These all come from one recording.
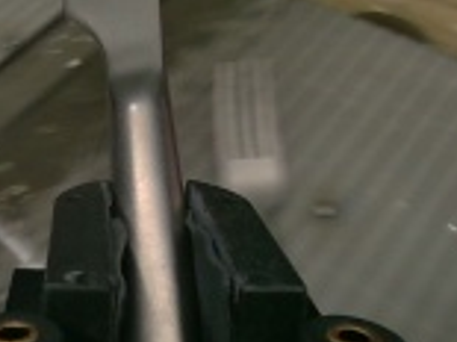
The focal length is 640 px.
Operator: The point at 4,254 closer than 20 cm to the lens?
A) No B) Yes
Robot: A
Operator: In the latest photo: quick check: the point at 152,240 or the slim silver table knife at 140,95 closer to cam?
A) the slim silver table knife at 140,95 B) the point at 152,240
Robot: B
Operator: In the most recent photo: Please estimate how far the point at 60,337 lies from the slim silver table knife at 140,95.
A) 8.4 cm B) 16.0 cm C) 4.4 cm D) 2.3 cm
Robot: A
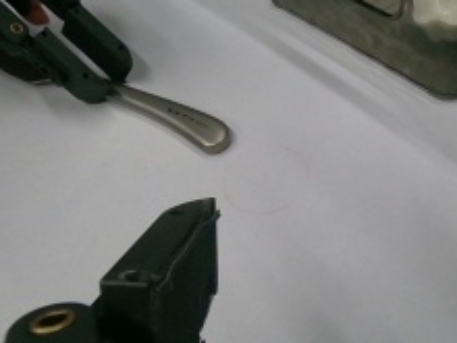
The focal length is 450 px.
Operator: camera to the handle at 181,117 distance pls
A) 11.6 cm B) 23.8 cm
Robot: B
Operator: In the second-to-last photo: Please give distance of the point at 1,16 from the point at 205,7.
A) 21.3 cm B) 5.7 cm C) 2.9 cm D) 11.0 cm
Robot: D
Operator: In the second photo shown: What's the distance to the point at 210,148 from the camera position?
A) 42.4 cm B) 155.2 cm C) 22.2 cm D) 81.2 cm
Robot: C
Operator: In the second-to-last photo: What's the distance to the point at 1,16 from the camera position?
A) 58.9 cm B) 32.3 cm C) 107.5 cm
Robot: B
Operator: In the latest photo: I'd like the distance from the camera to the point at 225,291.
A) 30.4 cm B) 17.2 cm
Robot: B
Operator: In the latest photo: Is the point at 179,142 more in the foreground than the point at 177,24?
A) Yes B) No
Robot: A
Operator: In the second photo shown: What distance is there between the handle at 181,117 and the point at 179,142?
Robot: 1.4 cm.
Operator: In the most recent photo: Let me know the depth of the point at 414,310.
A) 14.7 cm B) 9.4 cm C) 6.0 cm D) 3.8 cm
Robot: A
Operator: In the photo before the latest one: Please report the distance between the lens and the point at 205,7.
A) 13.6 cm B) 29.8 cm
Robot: B
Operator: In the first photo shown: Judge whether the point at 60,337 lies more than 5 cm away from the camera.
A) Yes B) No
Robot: A
